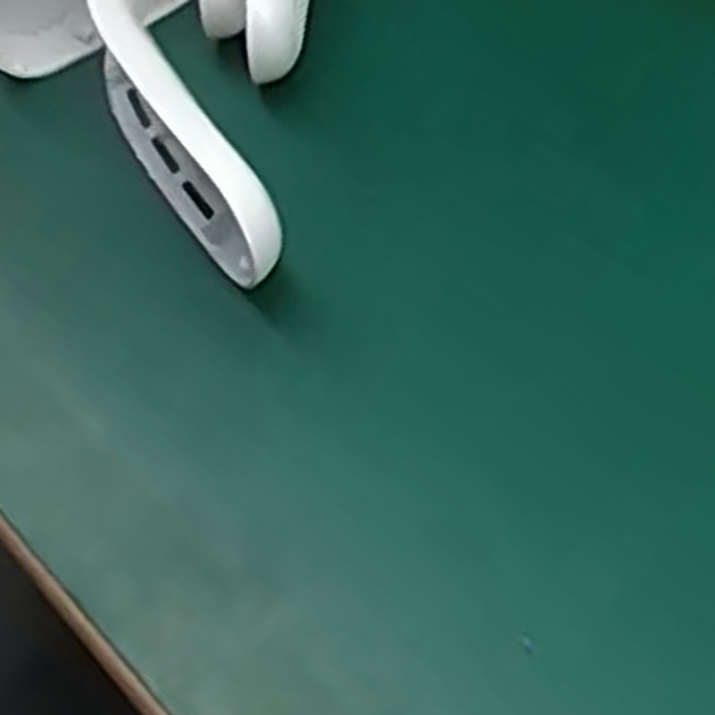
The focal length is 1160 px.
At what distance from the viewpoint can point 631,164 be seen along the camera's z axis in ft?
1.693

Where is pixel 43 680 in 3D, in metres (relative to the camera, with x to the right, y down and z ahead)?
(-0.297, 0.304, 1.130)

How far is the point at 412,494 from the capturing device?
15.20 inches

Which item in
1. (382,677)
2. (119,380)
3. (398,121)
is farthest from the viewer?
(398,121)

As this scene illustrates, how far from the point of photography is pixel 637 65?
564 mm

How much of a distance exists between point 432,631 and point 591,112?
0.940 ft

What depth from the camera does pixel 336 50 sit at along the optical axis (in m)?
0.504

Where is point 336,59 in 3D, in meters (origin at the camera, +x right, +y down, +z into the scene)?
(-0.009, -0.131, 0.502)

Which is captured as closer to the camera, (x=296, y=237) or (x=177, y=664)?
(x=177, y=664)

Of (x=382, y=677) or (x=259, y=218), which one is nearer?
(x=382, y=677)

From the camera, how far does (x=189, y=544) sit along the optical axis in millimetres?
362

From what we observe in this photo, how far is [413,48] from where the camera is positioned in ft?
1.723

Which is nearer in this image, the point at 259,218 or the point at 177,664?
the point at 177,664

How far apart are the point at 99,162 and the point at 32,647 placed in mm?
805

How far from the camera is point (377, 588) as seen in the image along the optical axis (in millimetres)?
356

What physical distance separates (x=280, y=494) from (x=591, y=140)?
0.802 feet

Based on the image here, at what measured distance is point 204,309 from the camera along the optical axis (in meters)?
0.415

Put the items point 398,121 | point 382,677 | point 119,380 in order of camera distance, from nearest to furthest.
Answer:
point 382,677 → point 119,380 → point 398,121

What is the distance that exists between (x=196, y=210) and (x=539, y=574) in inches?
7.42

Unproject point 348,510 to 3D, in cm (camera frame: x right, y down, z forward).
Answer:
(-0.3, 4.8, 37.5)

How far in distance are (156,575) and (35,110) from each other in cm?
22.3

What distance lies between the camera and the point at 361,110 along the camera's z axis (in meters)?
0.495

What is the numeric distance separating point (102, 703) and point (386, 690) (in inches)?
33.74
